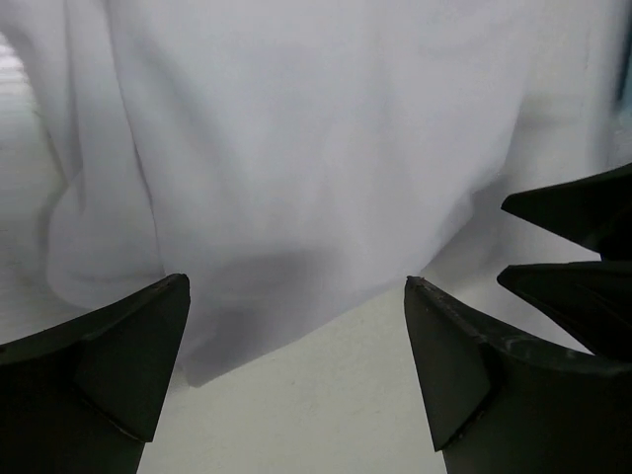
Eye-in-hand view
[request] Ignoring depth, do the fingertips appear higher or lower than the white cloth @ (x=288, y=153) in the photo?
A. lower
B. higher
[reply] A
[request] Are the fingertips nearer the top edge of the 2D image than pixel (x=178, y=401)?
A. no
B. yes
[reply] B
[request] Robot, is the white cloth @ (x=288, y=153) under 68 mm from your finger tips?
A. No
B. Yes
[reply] A
